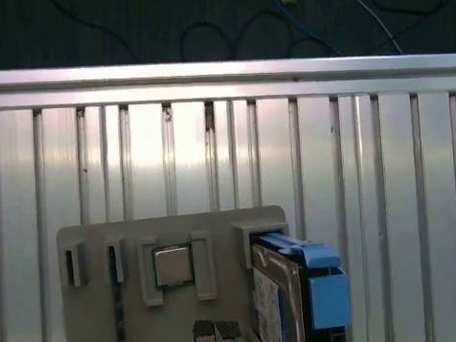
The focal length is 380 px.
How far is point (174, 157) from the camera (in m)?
0.35
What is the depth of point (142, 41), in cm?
120.6
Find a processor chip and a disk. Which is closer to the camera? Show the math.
Processor chip: pixel (172, 267), depth: about 33.4 cm
Disk: pixel (288, 308), depth: about 21.8 cm
Compare the depths: 21.8 < 33.4
Closer to the camera: disk
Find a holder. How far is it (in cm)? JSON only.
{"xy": [98, 338], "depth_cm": 33.7}
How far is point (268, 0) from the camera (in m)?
1.22
